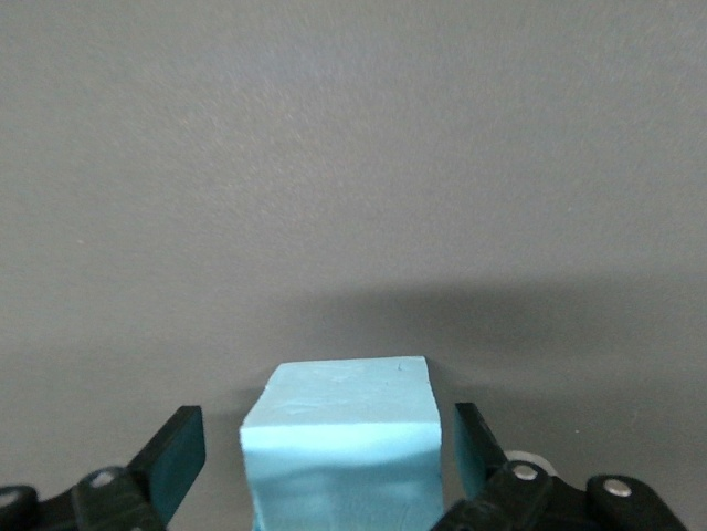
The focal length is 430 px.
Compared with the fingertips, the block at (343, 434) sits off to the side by 0.6 centimetres to the right.
